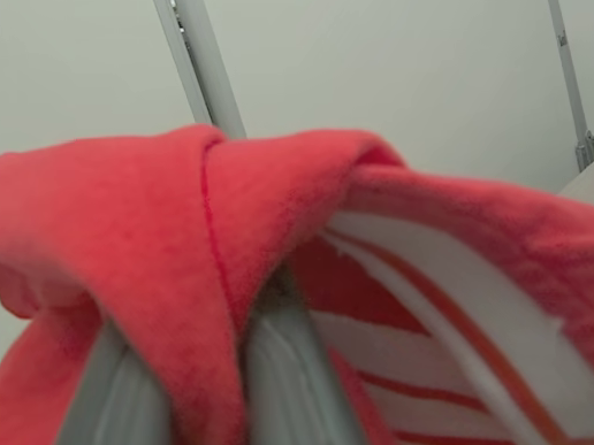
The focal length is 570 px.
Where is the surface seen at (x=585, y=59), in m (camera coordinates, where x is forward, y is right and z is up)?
(1.465, 0.715, 0.410)

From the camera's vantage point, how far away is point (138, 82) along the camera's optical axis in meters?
0.693

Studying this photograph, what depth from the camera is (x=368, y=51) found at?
3.257ft

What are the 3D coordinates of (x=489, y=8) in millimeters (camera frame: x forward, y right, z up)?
(1265, 424, 474)

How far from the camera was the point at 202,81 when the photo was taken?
772 mm

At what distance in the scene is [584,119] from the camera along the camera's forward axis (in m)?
1.574

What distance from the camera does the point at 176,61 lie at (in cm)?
72.9

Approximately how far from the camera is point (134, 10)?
682 mm

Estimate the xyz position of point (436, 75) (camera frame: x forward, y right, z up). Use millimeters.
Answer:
(1139, 276, 294)

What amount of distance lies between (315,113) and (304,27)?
0.454 feet

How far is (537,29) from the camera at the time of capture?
1.416 m

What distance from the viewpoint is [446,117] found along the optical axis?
1.162 metres

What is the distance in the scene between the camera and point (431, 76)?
3.684 ft

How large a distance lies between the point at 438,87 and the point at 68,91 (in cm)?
75.7
